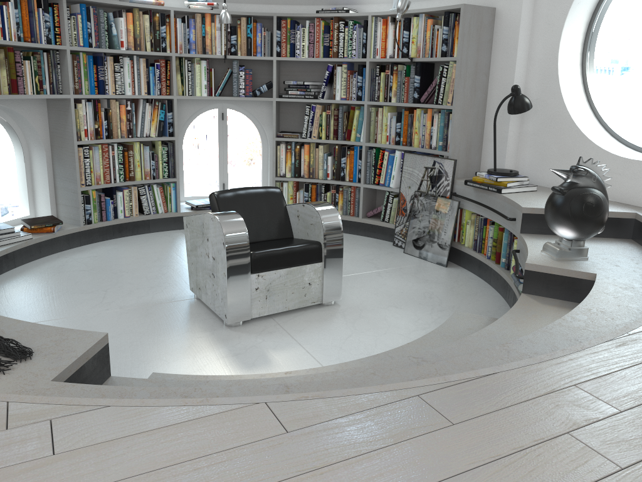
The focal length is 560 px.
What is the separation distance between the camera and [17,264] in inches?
167

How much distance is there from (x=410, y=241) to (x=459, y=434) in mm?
3690

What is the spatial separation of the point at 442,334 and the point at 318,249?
1005 mm

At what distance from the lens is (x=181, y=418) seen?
4.01 ft

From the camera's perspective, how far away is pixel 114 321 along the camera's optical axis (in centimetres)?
335

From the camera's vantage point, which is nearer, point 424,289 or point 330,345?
point 330,345

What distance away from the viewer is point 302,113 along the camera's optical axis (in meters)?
5.67

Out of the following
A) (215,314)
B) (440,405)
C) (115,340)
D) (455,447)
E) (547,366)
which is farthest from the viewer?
(215,314)

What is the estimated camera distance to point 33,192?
4.92 meters

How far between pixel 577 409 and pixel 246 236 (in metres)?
2.22

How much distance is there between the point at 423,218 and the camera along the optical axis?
4.74 m

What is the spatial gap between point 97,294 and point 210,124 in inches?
1086

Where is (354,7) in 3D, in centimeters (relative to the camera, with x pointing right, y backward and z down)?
(32, -534, -208)

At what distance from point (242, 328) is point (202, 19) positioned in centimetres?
316

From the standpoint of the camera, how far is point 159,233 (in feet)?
17.4

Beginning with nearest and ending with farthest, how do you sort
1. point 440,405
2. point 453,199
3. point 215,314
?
point 440,405
point 215,314
point 453,199

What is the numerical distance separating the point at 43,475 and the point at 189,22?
4711mm

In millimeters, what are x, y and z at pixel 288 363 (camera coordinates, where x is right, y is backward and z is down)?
(-172, -2908, 725)

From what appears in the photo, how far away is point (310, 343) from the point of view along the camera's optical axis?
3133 mm

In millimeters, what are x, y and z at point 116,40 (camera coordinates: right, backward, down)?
(-1758, -4772, -1577)

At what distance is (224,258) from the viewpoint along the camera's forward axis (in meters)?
3.20

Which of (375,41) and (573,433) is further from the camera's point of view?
(375,41)

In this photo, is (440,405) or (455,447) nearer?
(455,447)
